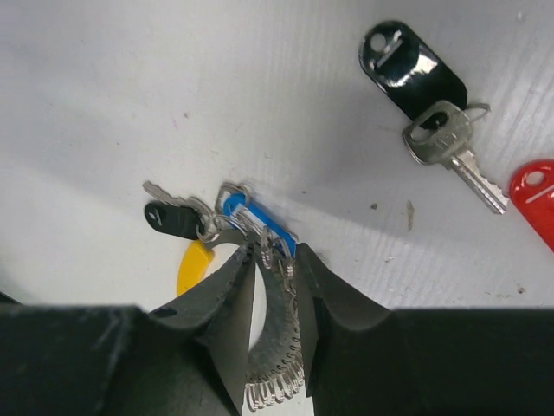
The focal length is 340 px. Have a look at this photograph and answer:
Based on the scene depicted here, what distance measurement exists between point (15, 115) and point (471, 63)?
0.294 metres

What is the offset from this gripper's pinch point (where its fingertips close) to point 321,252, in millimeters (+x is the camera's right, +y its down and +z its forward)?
(25, 5, 32)

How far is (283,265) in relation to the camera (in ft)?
0.618

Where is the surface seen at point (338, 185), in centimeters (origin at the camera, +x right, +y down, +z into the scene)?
(2.9, -1.2, 16.3)

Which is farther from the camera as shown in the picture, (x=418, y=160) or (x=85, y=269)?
(x=85, y=269)

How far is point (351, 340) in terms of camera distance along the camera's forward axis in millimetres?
45

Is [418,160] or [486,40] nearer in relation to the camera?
[486,40]

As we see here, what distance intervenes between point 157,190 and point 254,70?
101 millimetres

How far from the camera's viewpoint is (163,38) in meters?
0.172

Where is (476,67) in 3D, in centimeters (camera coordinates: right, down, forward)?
(7.3, -5.3, 12.3)

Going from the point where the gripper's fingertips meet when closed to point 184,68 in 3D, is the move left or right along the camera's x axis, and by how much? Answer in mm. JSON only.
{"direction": "left", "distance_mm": 47}

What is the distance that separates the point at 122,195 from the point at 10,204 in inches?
5.84

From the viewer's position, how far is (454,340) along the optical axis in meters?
0.032

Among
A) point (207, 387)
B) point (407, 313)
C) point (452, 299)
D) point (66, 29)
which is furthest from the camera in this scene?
point (66, 29)

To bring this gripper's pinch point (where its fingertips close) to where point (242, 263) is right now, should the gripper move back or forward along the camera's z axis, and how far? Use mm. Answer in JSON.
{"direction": "back", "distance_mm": 34}

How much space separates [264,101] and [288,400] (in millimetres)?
204

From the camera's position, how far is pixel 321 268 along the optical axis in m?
0.112

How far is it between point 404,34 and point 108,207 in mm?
216

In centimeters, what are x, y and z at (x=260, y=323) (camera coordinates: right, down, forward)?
(-1.2, 7.4, 22.0)

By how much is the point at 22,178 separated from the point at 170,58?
0.627ft

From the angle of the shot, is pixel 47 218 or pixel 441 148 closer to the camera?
pixel 441 148

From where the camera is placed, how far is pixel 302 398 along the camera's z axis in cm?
23.3

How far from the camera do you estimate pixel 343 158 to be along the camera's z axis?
0.516 ft

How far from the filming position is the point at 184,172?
20.0 centimetres

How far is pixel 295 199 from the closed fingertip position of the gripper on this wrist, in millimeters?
37

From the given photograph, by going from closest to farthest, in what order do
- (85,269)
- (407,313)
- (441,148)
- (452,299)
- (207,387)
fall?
1. (407,313)
2. (207,387)
3. (441,148)
4. (452,299)
5. (85,269)

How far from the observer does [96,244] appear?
26.6 cm
